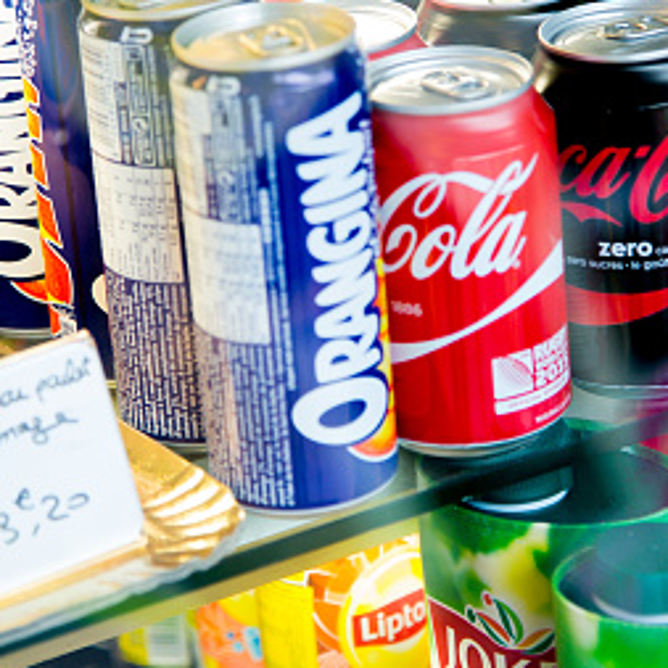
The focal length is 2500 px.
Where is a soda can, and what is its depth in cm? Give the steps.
Position in the image: (283, 252)
Edges: (262, 3), (310, 510)
Apparent span = √((310 - 262)² + (510 - 3)²) = 509 px
True span ≈ 15.1 cm
Depth = focal length × true span / apparent span = 2500 × 15.1 / 509 = 74.2 cm
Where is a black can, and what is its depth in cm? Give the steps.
Position in the image: (648, 191)
Edges: (632, 1), (658, 392)
Apparent span = √((658 - 632)² + (392 - 1)²) = 392 px
True span ≈ 12.7 cm
Depth = focal length × true span / apparent span = 2500 × 12.7 / 392 = 81.0 cm
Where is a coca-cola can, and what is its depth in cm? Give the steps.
Position in the image: (471, 246)
Edges: (455, 46), (481, 452)
Apparent span = √((481 - 455)² + (452 - 46)²) = 407 px
True span ≈ 12.7 cm
Depth = focal length × true span / apparent span = 2500 × 12.7 / 407 = 78.0 cm
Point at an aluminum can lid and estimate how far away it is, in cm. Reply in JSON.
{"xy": [627, 30], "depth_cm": 82.5}
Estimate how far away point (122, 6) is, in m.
0.77
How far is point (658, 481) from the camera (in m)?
0.88
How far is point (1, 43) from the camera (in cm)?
85.4
